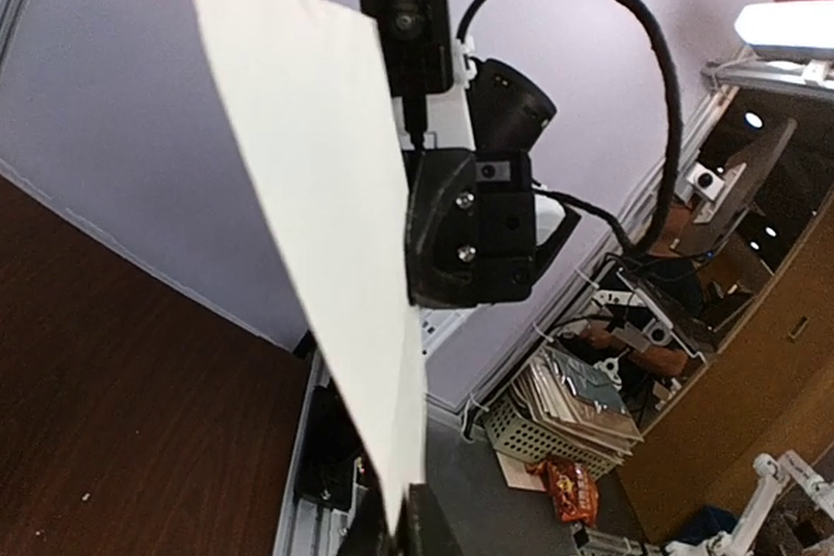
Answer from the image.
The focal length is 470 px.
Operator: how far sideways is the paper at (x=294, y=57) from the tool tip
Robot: 0.017 m to the left
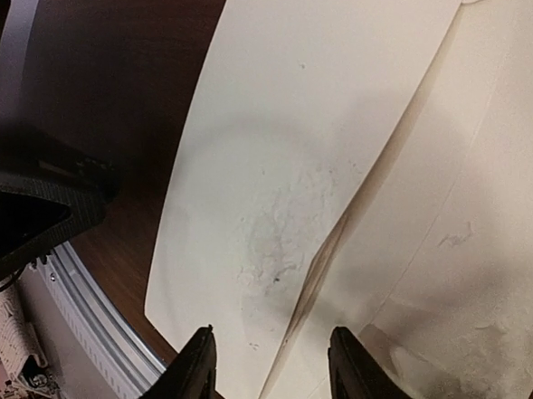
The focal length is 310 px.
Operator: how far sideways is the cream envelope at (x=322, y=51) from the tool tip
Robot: 0.017 m to the right
